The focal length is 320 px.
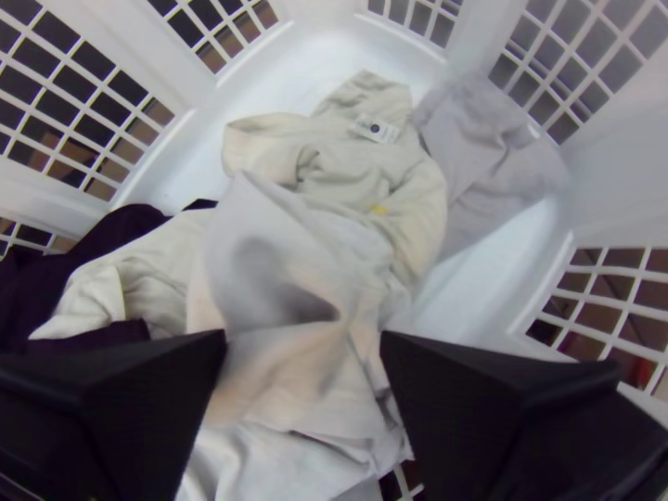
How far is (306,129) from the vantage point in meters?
0.21

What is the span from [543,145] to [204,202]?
0.26 m

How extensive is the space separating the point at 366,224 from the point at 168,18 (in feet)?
0.67

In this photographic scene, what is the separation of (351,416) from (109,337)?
0.13 meters

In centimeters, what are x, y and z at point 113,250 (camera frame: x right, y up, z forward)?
(-17.3, 0.1, 21.0)

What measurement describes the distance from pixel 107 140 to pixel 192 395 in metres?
0.22

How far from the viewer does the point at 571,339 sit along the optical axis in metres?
0.16

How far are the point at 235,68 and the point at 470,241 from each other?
0.790 feet

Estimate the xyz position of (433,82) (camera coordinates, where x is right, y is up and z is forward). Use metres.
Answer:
(0.087, 0.141, 0.235)

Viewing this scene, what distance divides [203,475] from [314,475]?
0.06m

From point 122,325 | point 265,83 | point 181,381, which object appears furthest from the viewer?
point 265,83

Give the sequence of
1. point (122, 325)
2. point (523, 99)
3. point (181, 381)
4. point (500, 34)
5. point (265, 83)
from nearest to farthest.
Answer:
point (181, 381) → point (122, 325) → point (500, 34) → point (523, 99) → point (265, 83)

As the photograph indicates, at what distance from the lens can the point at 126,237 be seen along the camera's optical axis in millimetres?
214

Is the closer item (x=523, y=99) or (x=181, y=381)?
(x=181, y=381)

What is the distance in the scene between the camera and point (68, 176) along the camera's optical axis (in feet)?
0.60

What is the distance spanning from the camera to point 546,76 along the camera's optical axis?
6.39 inches

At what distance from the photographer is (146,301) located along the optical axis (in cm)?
17.7

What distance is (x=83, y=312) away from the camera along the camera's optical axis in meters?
0.15

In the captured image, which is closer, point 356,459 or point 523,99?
point 356,459

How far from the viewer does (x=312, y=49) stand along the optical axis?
0.839ft

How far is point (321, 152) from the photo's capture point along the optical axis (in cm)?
17.8

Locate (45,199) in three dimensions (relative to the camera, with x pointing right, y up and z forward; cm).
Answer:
(-22.5, 4.2, 17.4)

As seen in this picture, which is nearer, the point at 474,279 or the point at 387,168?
the point at 387,168
